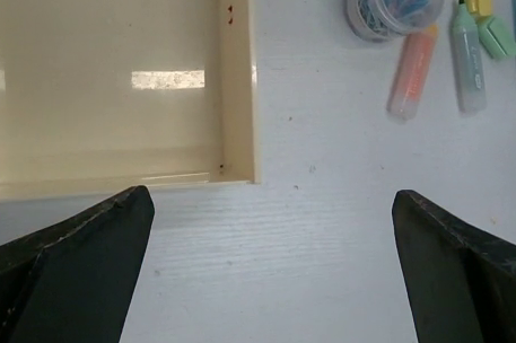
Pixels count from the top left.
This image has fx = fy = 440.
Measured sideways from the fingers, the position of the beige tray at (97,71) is 127 mm to the left.
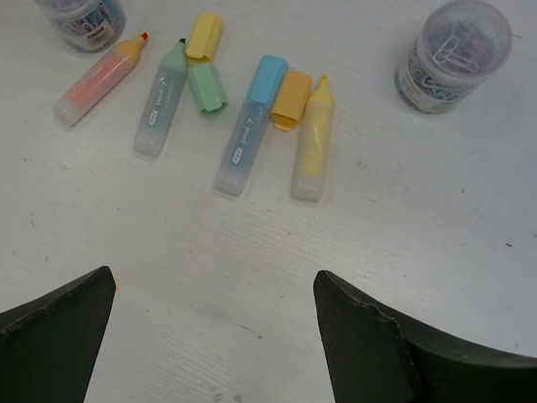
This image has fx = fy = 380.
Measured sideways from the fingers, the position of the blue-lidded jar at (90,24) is 107 mm to the left.
